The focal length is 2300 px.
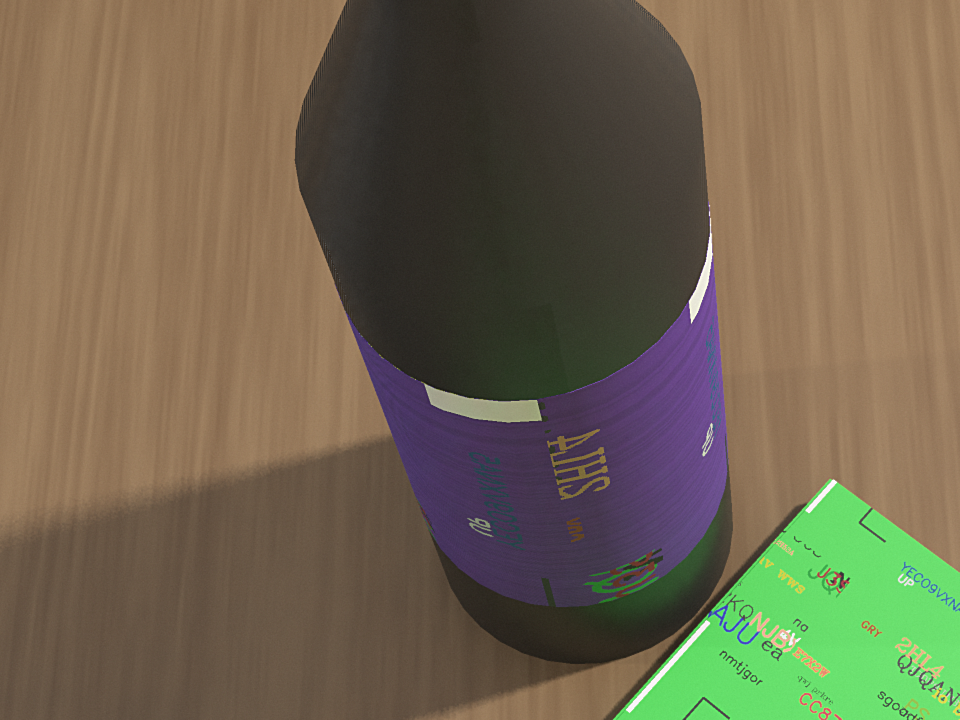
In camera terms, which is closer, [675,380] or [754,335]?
[675,380]

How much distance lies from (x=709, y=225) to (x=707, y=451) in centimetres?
7.6

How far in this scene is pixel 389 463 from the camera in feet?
1.982

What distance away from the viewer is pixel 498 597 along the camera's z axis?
54.4 centimetres

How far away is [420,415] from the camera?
46.1cm

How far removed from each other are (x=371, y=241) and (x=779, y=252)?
233 mm

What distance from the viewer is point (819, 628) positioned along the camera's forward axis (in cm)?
55.6

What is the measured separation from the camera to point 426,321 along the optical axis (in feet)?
1.367

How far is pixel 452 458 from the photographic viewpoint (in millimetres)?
473

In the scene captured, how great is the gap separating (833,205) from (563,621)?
15.0 centimetres

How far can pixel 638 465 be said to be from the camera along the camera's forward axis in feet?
1.573

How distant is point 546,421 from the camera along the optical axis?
0.448 metres

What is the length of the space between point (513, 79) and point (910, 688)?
230mm

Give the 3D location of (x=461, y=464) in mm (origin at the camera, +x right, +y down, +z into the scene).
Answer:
(-4, 22, 474)

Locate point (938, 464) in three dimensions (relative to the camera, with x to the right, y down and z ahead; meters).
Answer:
(0.117, 0.027, 0.584)

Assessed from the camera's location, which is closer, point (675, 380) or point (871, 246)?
point (675, 380)

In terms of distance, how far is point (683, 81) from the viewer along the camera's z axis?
417 mm

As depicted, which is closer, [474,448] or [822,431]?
[474,448]

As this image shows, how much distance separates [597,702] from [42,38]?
266 mm

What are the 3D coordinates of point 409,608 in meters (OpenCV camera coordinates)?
(-0.018, 0.063, 0.585)

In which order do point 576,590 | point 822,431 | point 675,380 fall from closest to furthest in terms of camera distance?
point 675,380 → point 576,590 → point 822,431

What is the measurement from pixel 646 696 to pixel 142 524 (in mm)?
144

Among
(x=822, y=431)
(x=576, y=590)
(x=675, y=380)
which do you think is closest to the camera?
(x=675, y=380)
